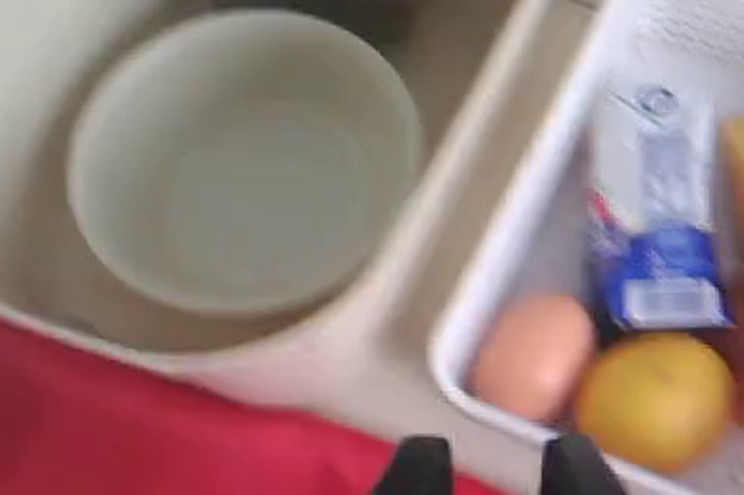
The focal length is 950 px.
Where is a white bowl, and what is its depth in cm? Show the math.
Position in the image: (247, 164)
Opposite edges: (156, 300), (325, 22)
Span in pixels = √((325 - 156)² + (300 - 22)²) = 325 px
Physical span ≈ 12.9 cm
Distance = focal length · physical span / span in pixels = 950 · 12.9 / 325 = 37.7 cm
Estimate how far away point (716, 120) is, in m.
0.417
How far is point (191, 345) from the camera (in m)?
0.373
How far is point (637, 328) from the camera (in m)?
0.345
